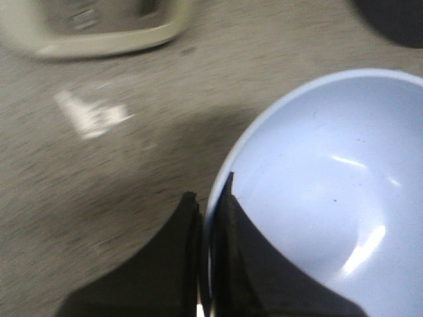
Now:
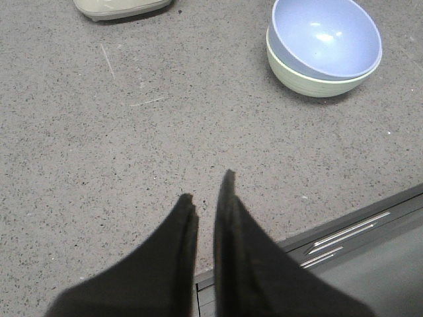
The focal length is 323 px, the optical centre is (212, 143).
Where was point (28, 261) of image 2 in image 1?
out of view
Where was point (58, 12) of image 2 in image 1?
out of view
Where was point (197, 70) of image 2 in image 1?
hidden
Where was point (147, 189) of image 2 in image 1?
out of view
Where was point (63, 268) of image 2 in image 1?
out of view
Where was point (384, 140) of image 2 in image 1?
out of view
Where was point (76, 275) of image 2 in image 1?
out of view
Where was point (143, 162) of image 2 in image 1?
out of view
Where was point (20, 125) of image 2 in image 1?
out of view
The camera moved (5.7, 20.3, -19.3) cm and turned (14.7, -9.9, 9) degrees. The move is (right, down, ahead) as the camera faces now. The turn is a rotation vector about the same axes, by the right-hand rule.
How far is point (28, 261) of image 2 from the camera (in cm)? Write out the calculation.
In image 1: out of view, so can't triangulate
Depth ≈ 29.8 cm
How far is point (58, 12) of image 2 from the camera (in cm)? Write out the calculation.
In image 1: out of view, so can't triangulate
Depth ≈ 48.9 cm
